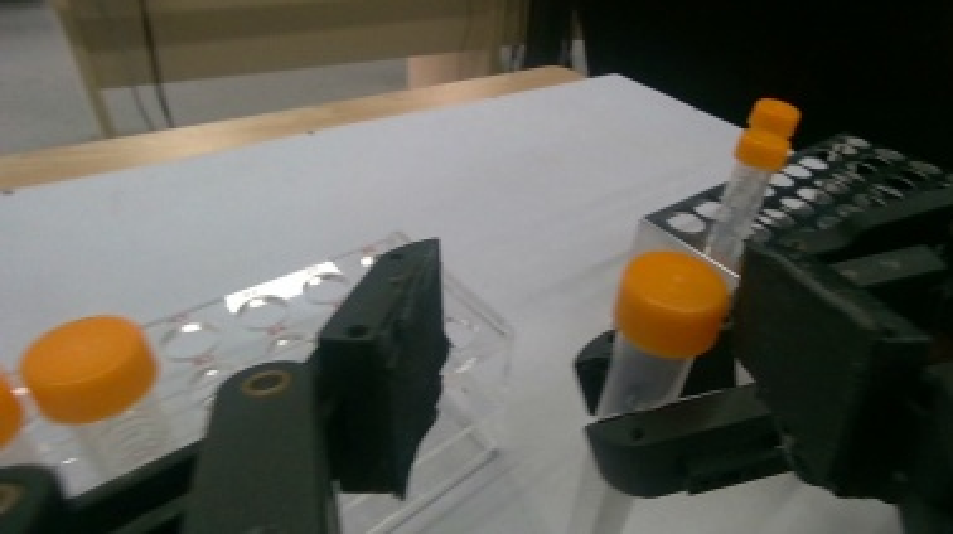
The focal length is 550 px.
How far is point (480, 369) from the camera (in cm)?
20.0
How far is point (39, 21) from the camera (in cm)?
264.0
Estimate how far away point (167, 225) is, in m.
0.34
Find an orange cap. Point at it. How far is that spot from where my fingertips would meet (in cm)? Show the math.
Where the fingertips would meet: at (582, 281), depth ≈ 11.2 cm
Orange cap: at (674, 290), depth ≈ 11.3 cm
Ahead = object depth - fingertip depth = 11.3 - 11.2 = 0.1 cm
Right of the fingertips ≈ 1.9 cm
Down from the fingertips ≈ 0.2 cm
Straight-line distance = sqrt(ahead^2 + right^2 + down^2) = sqrt(0.1^2 + 1.9^2 + 0.2^2) = 1.9 cm
